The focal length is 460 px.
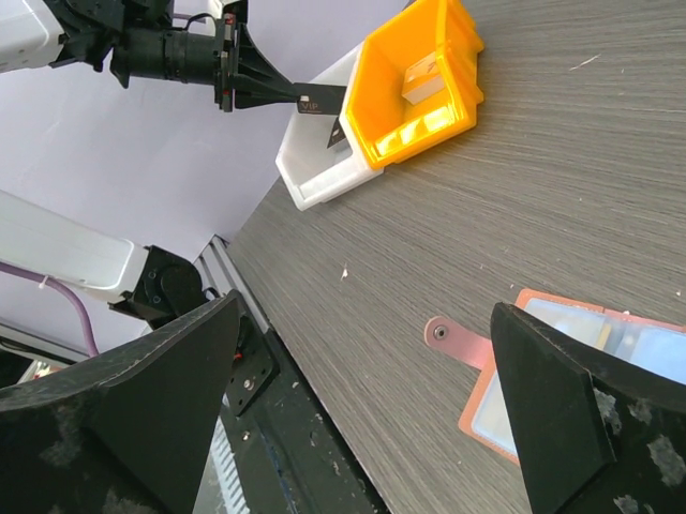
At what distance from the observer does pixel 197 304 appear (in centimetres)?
50.1

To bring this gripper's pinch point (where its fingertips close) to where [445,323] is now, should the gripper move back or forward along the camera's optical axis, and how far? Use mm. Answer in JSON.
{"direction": "forward", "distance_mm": 156}

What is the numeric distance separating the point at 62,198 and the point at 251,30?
1.232ft

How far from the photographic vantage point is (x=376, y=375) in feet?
1.238

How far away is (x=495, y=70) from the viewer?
0.469 m

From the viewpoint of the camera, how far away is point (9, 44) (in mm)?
436

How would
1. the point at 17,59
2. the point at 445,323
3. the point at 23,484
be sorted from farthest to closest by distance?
the point at 17,59, the point at 445,323, the point at 23,484

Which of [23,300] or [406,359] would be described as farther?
[23,300]

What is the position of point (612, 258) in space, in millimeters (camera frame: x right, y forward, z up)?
(169, 279, -1)

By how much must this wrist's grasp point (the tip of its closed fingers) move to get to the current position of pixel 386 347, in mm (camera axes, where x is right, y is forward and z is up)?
(31, 236, -58)

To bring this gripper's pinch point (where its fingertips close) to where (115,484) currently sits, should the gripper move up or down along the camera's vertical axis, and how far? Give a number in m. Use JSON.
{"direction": "down", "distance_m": 0.022}

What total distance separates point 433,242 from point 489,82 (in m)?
0.189

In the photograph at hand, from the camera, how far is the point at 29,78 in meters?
0.632

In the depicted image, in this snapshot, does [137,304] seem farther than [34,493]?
Yes

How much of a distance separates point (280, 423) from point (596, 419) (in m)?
0.393

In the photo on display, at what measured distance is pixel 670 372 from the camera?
21.7 cm

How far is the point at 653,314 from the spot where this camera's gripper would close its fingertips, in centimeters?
19.4

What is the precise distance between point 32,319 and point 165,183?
0.296 metres

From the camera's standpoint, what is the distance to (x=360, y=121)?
1.573 ft

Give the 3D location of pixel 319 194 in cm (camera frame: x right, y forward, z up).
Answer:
(-2.6, 53.9, 7.2)

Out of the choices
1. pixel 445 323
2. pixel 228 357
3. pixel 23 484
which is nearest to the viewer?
pixel 23 484

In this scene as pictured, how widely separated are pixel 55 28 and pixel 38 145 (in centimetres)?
25.9

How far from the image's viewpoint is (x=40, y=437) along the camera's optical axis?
6.4 centimetres

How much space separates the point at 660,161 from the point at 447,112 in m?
0.187

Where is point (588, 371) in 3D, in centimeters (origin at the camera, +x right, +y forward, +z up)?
(4.7, 8.5, -2.2)

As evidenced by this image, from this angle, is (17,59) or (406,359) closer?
(406,359)

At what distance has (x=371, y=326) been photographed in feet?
1.351
